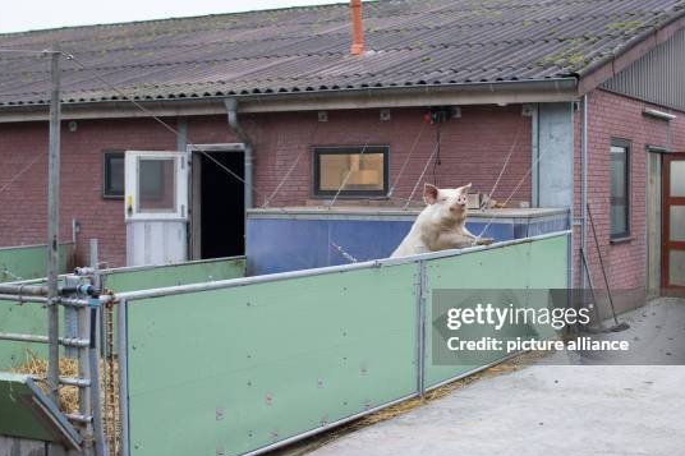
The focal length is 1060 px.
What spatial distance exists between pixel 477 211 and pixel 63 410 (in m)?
6.93

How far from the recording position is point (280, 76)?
1498cm

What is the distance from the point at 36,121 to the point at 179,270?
20.8ft

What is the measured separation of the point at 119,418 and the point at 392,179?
8.32m

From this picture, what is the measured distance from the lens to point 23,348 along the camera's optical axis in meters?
7.53

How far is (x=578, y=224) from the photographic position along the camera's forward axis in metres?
12.6

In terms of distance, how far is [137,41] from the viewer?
21.0 metres

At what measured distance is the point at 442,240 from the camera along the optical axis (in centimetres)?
1055

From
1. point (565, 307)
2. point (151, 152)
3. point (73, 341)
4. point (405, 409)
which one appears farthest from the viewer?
point (151, 152)

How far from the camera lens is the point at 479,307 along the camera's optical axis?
9697mm

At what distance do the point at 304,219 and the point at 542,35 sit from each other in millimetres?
4403

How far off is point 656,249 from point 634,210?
4.63ft

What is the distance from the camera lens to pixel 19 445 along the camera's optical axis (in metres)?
5.80

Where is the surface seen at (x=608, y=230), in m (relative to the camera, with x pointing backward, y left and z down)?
(-13.52, -3.42, 0.03)

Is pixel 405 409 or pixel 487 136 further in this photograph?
pixel 487 136

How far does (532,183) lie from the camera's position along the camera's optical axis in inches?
498

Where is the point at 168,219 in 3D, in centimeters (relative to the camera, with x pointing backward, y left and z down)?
(-1498, 246, -13)

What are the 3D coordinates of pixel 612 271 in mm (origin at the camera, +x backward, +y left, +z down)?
(-13706, -3524, 566)

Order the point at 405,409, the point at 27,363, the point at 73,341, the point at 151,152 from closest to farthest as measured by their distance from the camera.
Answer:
the point at 73,341 → the point at 27,363 → the point at 405,409 → the point at 151,152

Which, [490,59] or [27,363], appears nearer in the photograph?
[27,363]

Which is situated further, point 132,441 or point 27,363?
point 27,363

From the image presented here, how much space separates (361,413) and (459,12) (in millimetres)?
11577

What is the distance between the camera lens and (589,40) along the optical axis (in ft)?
44.4
